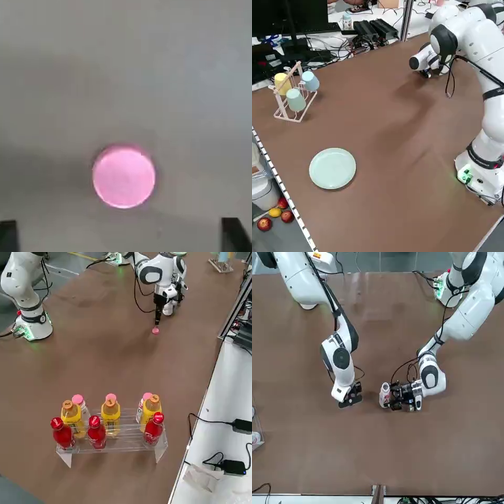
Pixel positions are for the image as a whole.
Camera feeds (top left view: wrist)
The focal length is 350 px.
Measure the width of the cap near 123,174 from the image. Somewhere near 0.041 m.
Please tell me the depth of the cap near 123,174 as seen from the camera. Maybe 0.229 m.
